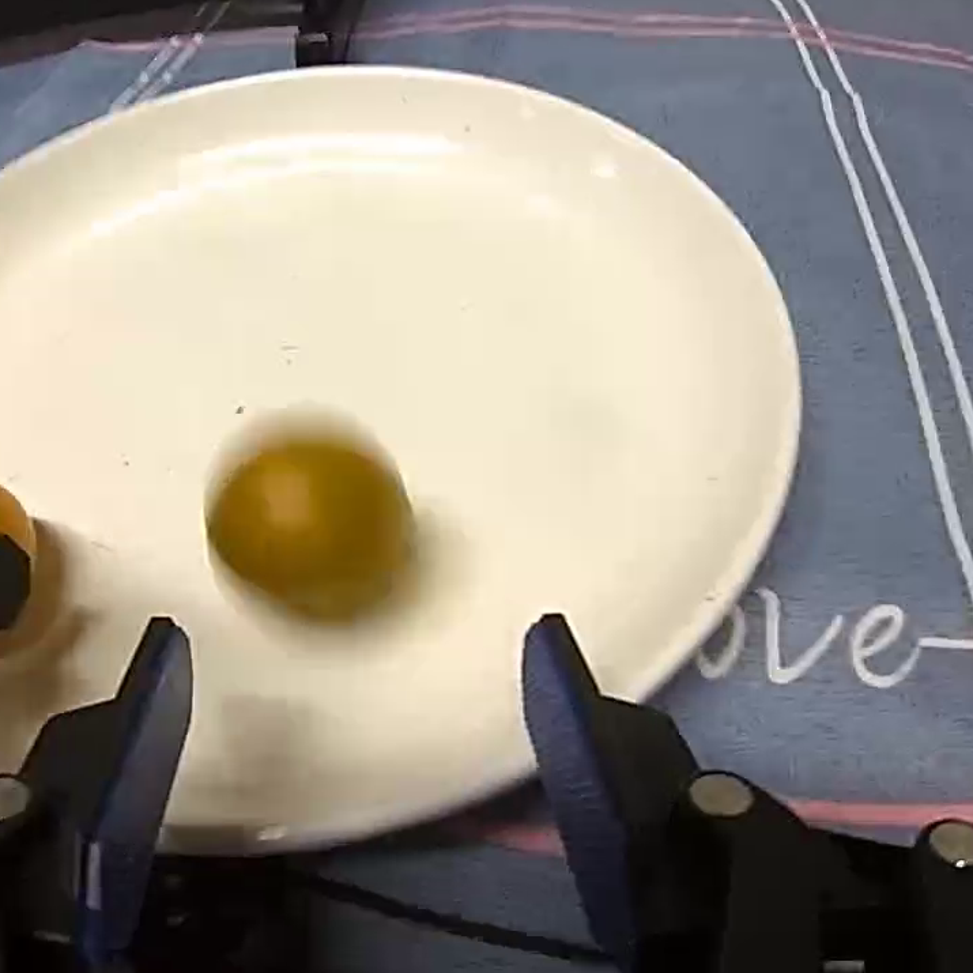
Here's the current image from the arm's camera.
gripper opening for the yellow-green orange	4.1 cm
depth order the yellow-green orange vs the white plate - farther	the white plate
